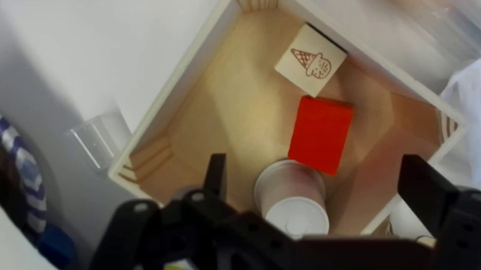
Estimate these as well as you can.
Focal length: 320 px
The red block at pixel (325, 114) measures 3.1 cm across.
The real-world width of the pale block at pixel (313, 57) is close to 3.0 cm.
The distance between the camera and the red block at pixel (325, 114) comes out to 19.3 cm.
Between the wooden box at pixel (224, 107) and the white cylinder at pixel (290, 190), the more distant from the lens is the wooden box.
The pale block at pixel (313, 57) sits 18.2 cm from the camera.
